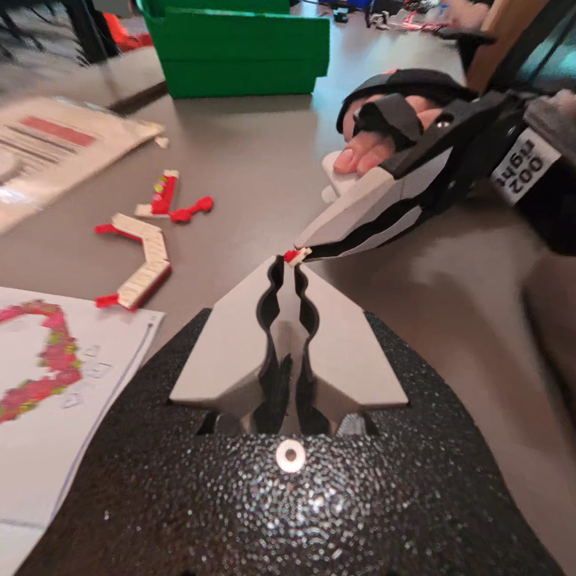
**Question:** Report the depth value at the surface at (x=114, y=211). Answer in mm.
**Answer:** 250 millimeters

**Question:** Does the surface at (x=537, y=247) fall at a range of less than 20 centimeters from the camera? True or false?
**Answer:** False

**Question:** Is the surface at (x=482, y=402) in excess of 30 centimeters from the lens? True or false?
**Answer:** False

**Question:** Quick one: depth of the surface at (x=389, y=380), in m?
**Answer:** 0.069 meters

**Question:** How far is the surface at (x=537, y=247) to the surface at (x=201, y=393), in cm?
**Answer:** 38.3 centimeters

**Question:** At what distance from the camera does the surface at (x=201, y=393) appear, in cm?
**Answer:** 6.5 centimeters

